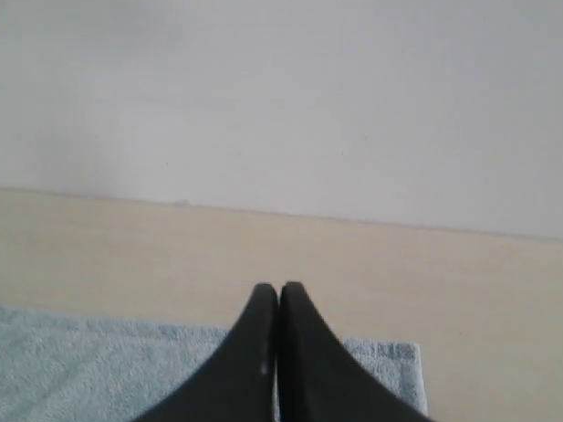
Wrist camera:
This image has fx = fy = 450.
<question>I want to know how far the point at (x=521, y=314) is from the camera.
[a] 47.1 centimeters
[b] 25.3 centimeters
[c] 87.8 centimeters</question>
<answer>a</answer>
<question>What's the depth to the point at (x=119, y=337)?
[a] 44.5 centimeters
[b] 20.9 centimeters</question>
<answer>a</answer>
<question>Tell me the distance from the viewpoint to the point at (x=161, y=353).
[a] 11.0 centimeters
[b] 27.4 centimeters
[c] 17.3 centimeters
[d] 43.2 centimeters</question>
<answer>d</answer>
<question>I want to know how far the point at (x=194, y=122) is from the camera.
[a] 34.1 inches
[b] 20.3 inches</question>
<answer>b</answer>
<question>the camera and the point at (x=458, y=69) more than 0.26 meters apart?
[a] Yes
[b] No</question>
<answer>a</answer>
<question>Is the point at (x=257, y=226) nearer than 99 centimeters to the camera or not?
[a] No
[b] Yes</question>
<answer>b</answer>
